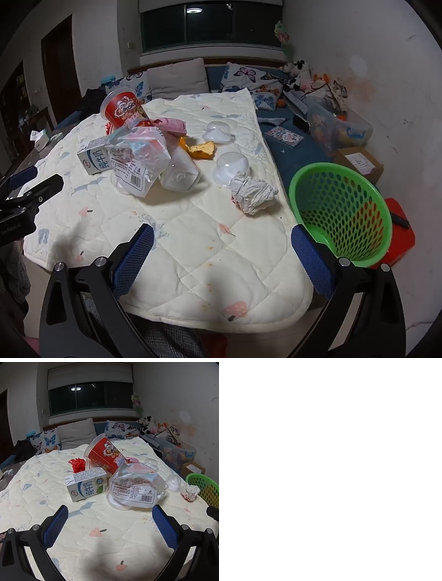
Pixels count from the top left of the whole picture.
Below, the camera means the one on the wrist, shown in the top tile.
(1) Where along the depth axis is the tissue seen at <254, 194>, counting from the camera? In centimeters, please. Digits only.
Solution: 20.5
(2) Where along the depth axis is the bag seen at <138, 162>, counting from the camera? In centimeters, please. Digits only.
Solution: 22.5
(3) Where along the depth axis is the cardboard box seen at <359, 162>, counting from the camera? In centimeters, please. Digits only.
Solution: 71.2
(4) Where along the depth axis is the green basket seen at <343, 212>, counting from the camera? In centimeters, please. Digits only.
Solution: 39.8
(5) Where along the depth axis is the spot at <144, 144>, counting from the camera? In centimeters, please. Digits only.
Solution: 20.7
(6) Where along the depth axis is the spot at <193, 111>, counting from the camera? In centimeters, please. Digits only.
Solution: 52.0
